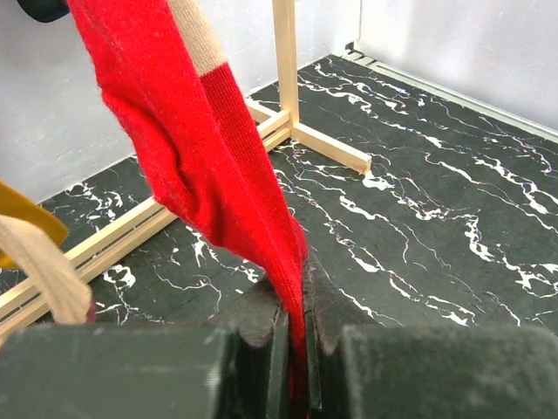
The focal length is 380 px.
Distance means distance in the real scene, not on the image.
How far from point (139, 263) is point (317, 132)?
282mm

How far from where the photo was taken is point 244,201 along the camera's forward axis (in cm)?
9.4

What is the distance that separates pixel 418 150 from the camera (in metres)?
0.515

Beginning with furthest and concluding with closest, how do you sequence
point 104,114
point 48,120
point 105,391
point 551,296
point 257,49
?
point 257,49 > point 104,114 > point 48,120 > point 551,296 > point 105,391

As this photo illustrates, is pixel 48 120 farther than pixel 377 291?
Yes

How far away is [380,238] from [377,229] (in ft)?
0.046

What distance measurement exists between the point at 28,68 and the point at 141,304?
11.41 inches

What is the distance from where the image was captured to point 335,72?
2.243 ft

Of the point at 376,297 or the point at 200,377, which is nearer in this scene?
the point at 200,377

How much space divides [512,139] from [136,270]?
52.3 centimetres

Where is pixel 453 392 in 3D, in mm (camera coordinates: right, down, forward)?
(14, 15, 29)

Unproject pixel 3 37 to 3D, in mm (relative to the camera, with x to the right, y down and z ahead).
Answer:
(-283, -177, 406)

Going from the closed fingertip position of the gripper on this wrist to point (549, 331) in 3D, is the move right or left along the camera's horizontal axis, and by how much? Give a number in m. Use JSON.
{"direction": "right", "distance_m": 0.241}

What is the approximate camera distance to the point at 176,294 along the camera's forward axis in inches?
15.36

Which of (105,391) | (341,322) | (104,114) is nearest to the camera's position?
(105,391)

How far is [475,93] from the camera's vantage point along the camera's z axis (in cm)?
63.4

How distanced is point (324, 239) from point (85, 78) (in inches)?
13.84

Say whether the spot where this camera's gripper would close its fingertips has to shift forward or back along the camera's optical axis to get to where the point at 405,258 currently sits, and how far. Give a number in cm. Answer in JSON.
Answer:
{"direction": "forward", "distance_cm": 24.5}

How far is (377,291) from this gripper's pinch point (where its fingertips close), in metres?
0.248

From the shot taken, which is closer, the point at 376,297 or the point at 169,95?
the point at 169,95

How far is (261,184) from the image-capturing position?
0.100 m

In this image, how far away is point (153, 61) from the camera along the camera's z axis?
83mm

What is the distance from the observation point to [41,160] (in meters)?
0.484

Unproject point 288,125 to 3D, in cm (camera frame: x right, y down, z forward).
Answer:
(1.4, -12.0, 53.8)

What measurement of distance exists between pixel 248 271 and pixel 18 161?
12.25 inches

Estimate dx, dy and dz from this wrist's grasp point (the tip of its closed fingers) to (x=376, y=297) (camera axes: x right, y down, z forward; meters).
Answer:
(0.089, 0.068, 0.218)

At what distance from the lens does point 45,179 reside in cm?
49.7
